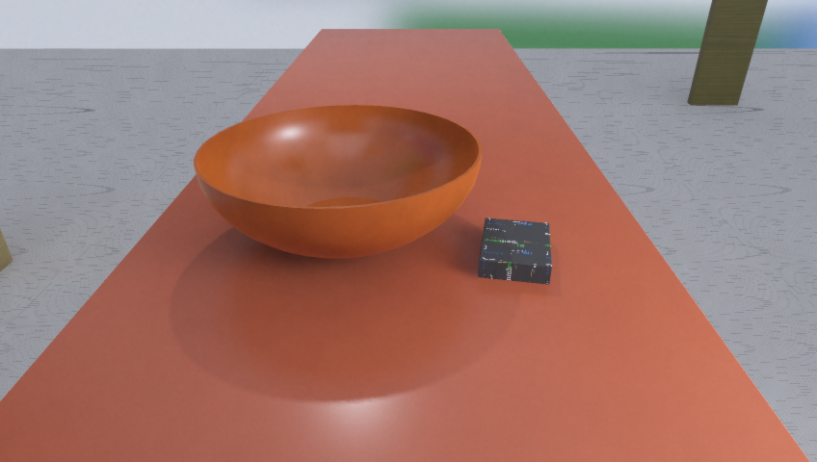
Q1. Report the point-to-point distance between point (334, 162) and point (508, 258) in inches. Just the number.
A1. 9.8

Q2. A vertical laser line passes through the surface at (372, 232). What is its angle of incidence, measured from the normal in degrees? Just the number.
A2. 69

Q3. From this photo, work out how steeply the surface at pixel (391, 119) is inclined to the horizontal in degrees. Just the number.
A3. 79

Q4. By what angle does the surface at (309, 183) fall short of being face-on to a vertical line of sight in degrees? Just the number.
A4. 35

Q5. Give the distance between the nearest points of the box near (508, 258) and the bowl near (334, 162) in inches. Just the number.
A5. 1.3

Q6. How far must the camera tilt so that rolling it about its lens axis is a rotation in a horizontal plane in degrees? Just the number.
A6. 61

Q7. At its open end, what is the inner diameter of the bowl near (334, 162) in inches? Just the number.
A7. 10.0

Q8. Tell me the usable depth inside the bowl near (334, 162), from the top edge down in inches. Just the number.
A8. 3.3

